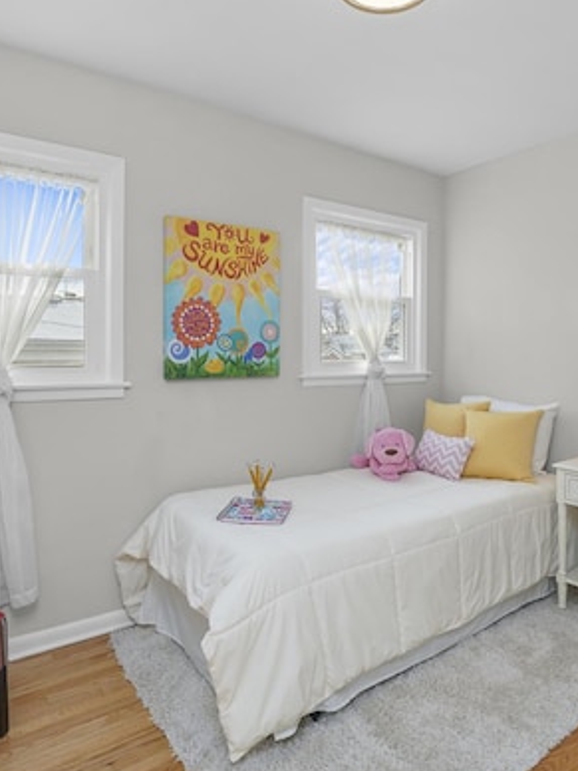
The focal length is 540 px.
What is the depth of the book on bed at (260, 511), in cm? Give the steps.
Endpoints: (220, 510), (289, 515)
True size ≈ 29.8 cm
Size in pixels = sqrt((289 - 220)^2 + (515 - 510)^2) = 69 px
Depth = focal length * true size / size in pixels = 540 * 29.8 / 69 = 233.2 cm
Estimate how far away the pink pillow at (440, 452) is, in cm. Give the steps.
Endpoints: (416, 447), (468, 459)
True size ≈ 30.1 cm
Size in pixels = sqrt((468 - 416)^2 + (459 - 447)^2) = 53 px
Depth = focal length * true size / size in pixels = 540 * 30.1 / 53 = 306.7 cm
